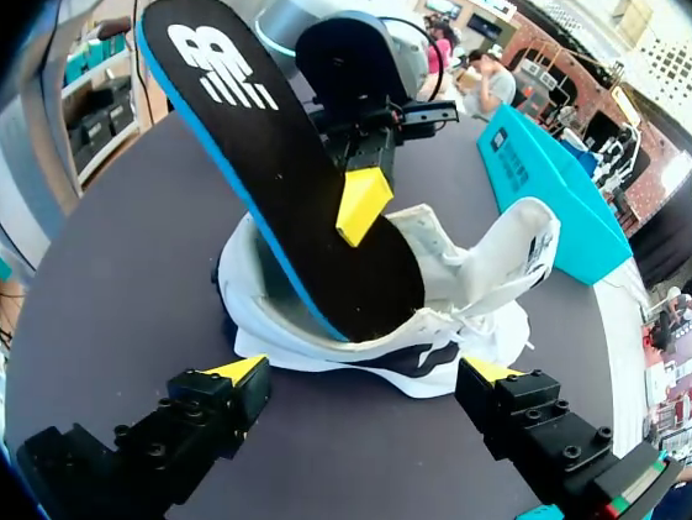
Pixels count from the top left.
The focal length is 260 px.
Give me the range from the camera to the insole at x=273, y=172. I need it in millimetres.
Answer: ~90 mm
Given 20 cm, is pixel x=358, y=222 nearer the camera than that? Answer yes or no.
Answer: yes
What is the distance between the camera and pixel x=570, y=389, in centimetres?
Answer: ~24.1 cm
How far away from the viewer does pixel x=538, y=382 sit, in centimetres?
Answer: ~6.1 cm
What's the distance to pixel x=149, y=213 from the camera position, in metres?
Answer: ~0.235 m
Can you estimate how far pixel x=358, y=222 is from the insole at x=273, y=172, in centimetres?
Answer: ~5.5 cm
